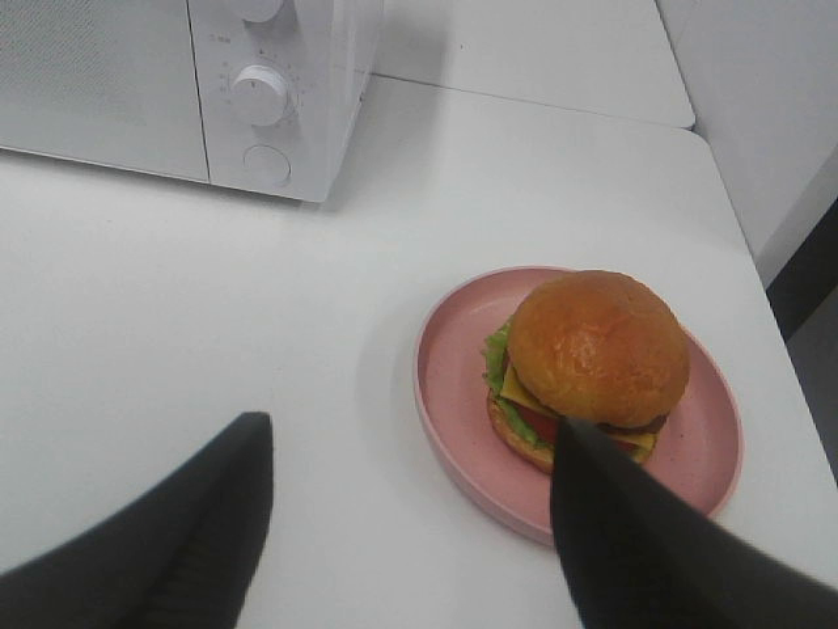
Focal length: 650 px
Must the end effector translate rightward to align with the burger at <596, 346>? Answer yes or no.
Yes

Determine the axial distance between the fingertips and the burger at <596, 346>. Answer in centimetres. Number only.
19.1

